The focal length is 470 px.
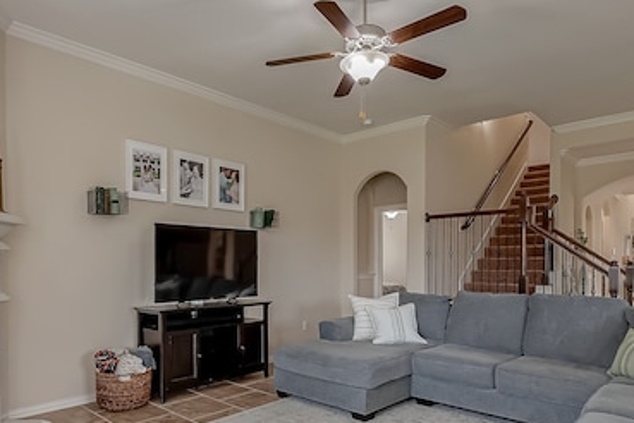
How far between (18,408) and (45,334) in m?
0.57

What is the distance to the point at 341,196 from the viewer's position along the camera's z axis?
259 inches

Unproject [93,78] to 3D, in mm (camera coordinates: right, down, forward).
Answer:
(-1875, -1090, 3951)

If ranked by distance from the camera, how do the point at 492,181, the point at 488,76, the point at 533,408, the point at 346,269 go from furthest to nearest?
the point at 492,181 → the point at 346,269 → the point at 488,76 → the point at 533,408

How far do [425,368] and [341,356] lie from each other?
0.71 meters

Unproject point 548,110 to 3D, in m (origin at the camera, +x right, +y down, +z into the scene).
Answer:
(2.60, -1.09, 5.92)

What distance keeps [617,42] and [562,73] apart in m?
0.63

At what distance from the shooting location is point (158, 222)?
165 inches

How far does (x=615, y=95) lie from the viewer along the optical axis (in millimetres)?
5439

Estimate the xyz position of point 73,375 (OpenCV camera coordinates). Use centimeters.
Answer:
(-198, 132, 351)

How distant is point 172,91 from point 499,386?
3.75 meters

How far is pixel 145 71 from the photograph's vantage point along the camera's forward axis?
14.1 ft

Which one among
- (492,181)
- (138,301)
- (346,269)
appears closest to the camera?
(138,301)

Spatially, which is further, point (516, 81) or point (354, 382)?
point (516, 81)

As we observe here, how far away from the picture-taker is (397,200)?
7.14m

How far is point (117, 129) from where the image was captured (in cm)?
406

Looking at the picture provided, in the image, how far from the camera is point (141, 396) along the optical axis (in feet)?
11.3

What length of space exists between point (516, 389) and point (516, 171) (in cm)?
581

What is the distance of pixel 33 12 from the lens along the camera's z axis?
131 inches

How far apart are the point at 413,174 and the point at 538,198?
3109mm

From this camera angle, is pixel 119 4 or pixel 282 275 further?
pixel 282 275

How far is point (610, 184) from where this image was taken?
7464 millimetres
